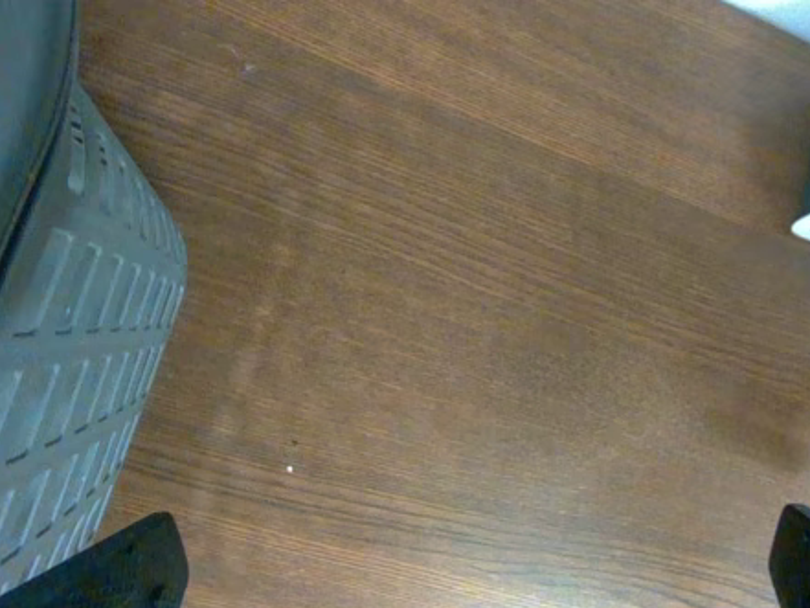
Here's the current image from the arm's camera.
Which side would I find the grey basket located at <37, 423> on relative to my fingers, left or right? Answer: Left.
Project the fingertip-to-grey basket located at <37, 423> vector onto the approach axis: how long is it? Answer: Approximately 69 millimeters.
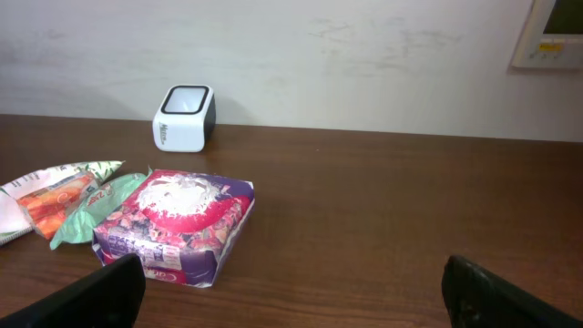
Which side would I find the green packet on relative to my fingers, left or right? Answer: Left.
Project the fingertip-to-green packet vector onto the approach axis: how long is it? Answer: Approximately 206 millimeters.
